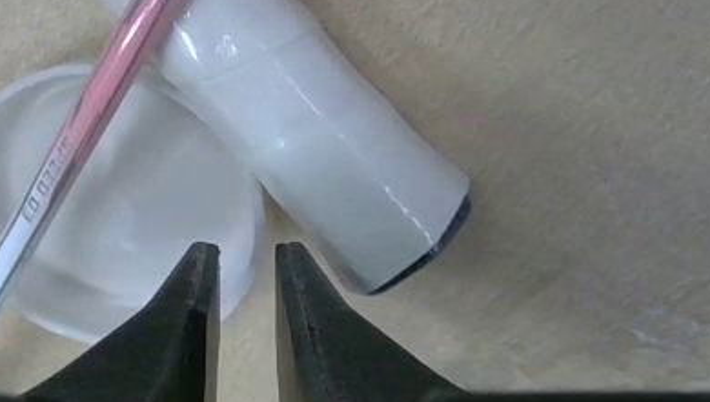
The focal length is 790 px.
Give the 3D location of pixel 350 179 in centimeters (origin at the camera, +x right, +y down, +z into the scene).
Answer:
(-0.1, -0.4, 13.8)

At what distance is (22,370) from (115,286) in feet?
0.129

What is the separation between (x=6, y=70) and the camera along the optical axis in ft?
0.512

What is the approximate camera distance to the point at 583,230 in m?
0.169

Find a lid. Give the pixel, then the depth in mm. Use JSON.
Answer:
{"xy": [181, 184], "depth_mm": 166}

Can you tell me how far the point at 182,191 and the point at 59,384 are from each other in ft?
0.296

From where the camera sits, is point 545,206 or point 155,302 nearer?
point 155,302

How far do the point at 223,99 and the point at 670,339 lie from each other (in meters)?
0.112

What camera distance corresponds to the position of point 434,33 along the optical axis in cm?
15.0

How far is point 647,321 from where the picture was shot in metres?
0.178

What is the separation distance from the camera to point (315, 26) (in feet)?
0.446

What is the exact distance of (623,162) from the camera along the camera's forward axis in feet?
0.530

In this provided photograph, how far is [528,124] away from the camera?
0.158m

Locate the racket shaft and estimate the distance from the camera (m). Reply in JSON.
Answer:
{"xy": [161, 0], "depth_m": 0.121}

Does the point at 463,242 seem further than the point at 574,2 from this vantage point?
Yes

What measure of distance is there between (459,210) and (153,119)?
0.064 meters

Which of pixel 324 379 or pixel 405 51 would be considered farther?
pixel 405 51

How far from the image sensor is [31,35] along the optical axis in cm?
15.2

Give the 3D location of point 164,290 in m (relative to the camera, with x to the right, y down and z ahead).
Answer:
(-0.028, 0.013, 0.115)
